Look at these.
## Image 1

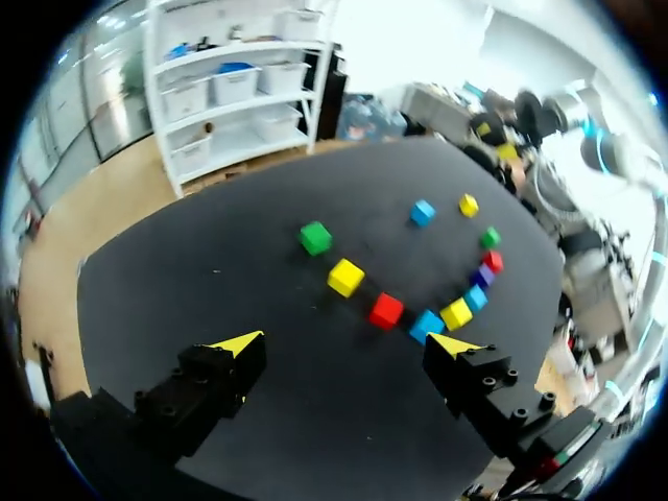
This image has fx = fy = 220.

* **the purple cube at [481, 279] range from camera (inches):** 12.4
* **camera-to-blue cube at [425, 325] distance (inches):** 9.8
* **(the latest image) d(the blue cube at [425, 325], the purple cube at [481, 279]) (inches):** 6.1
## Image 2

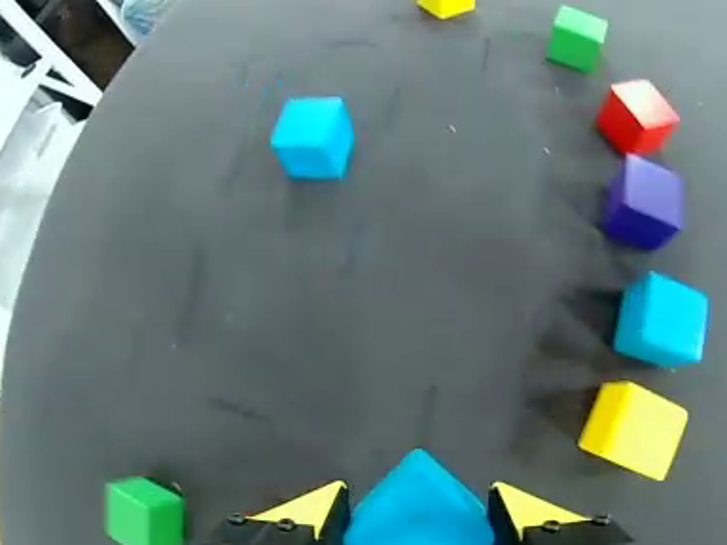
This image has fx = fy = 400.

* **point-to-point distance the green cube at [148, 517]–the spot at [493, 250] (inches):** 8.0
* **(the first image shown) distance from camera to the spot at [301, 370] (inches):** 8.7
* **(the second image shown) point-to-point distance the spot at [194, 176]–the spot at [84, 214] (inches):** 4.3
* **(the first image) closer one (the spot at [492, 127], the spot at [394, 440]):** spot at [394, 440]
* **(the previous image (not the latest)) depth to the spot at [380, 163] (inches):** 19.3
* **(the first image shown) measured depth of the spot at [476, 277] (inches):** 12.8
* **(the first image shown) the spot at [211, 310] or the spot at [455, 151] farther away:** spot at [455, 151]
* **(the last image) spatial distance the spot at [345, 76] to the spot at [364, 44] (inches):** 1.4
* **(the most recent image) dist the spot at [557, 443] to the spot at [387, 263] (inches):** 4.3
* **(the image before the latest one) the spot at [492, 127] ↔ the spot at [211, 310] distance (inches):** 24.0
